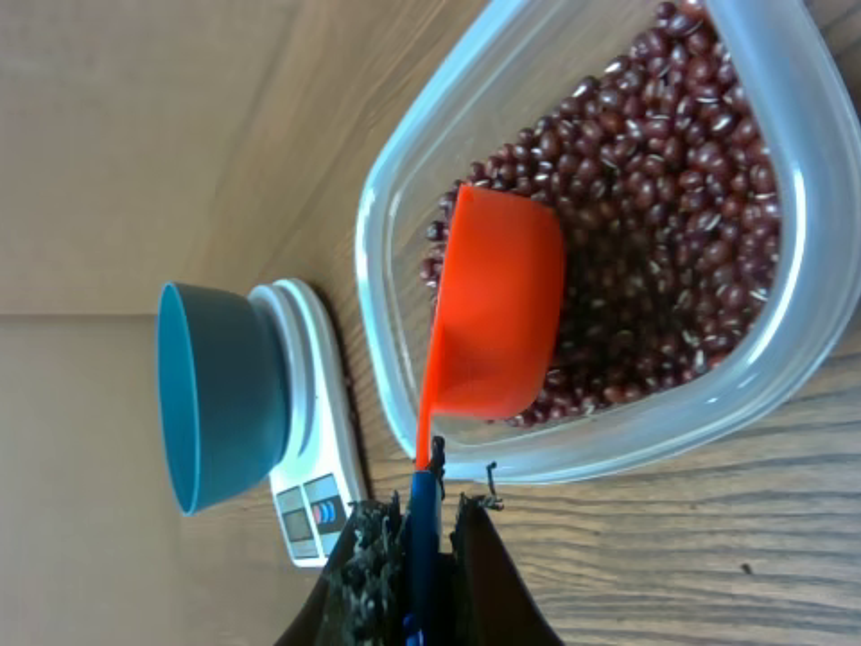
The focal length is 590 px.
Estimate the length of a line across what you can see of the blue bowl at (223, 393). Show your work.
Physical size ≈ 13.9 cm
Opposite edges: (216, 290), (229, 496)
Size in pixels = √((229 - 216)² + (496 - 290)²) = 206 px
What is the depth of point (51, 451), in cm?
102.2
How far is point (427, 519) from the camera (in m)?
0.082
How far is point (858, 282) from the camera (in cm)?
9.2
